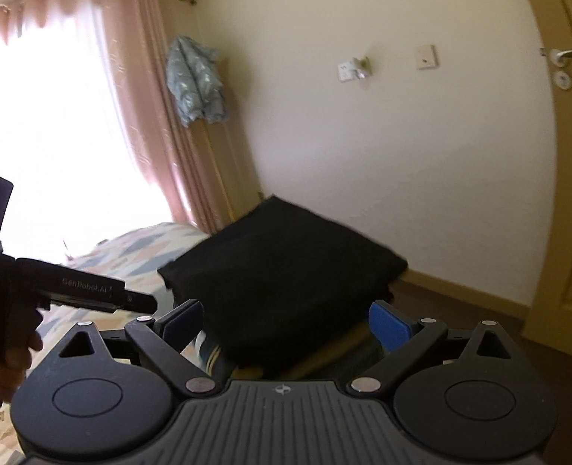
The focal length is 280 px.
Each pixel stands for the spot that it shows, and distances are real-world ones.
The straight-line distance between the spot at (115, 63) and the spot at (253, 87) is 103 cm.
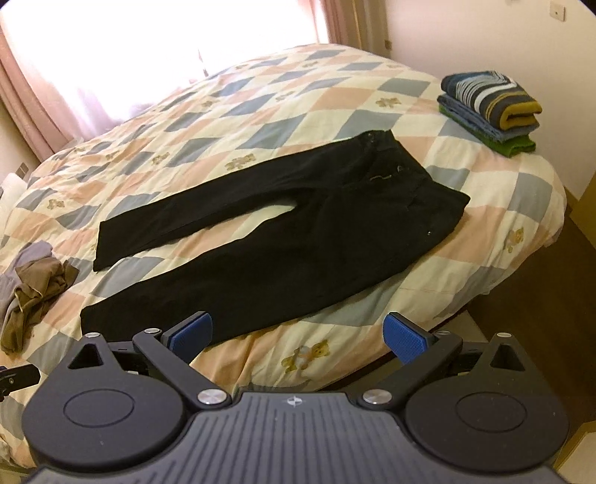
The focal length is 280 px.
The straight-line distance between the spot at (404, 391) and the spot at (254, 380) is 41 cm.
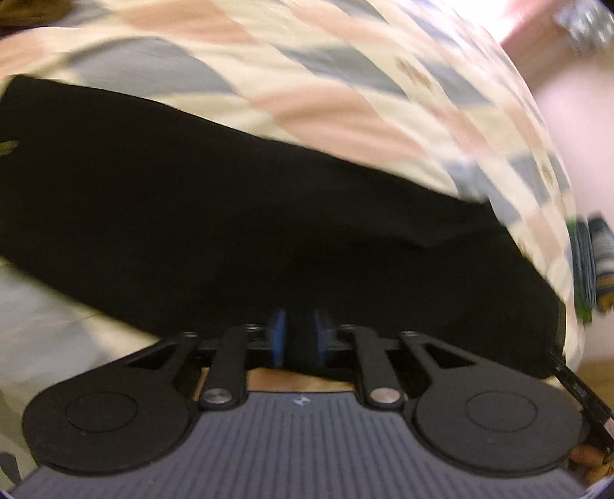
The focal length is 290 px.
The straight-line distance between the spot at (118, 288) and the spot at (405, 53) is 54 cm.
